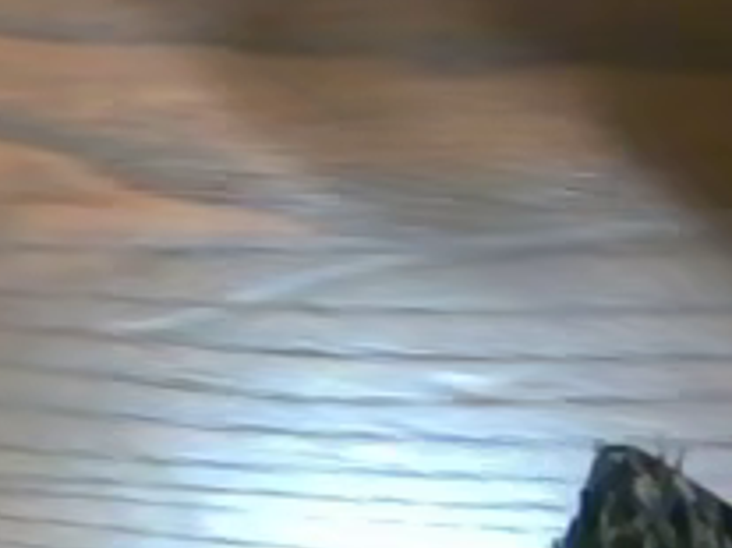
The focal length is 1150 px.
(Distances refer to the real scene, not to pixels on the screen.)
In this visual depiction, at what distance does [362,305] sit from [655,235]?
3.5 cm

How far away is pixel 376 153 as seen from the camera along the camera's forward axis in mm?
145

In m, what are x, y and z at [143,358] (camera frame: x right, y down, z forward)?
(-0.031, 0.012, 0.158)

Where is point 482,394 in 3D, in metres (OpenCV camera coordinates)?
(0.013, 0.014, 0.148)

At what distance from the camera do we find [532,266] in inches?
5.65

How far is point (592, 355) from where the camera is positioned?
144mm

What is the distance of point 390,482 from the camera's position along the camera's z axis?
153 millimetres

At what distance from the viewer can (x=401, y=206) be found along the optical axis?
0.146m

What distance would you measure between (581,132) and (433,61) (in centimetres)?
1.9

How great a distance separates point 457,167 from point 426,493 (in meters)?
0.041

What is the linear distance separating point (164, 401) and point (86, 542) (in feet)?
0.084

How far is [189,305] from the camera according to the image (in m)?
0.155

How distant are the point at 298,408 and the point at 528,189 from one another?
41 millimetres

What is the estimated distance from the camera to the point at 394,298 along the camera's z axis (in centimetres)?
14.8

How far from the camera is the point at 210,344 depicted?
15.5cm

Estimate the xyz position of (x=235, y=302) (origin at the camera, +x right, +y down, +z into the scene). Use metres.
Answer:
(-0.017, 0.004, 0.153)

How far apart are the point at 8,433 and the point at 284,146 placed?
61mm

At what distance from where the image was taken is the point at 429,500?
0.499 feet
